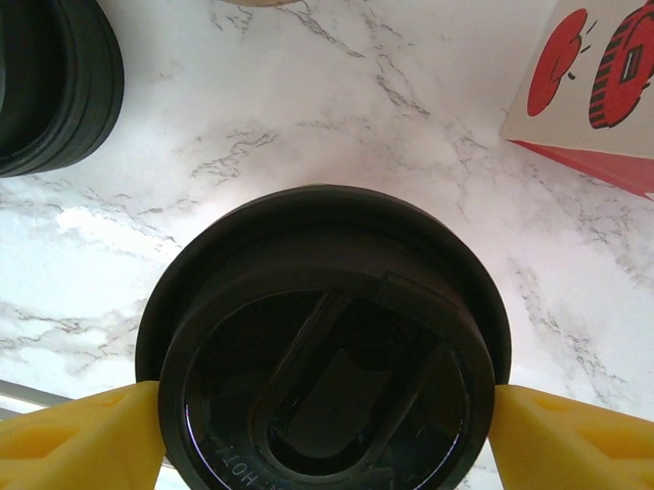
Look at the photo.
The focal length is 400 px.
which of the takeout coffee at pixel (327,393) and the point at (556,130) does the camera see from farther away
point at (556,130)
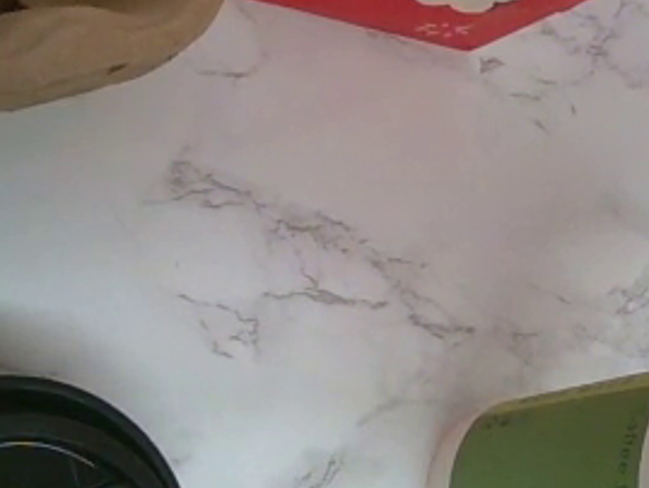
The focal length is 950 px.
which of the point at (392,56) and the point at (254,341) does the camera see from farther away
point at (392,56)
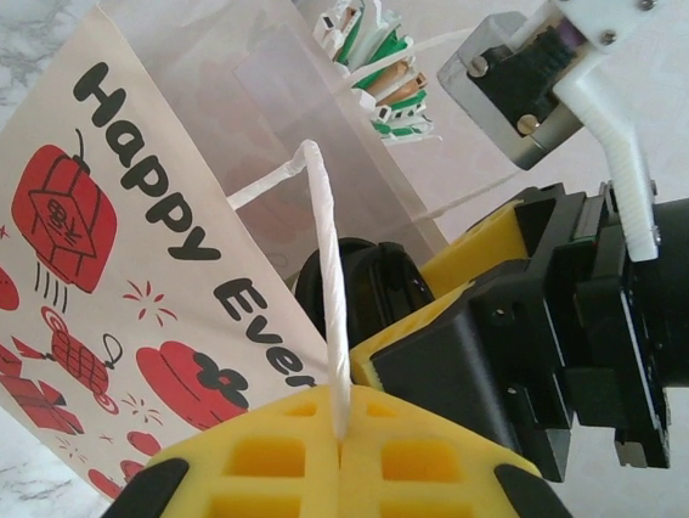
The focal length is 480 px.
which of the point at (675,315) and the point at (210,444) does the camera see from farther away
point at (675,315)
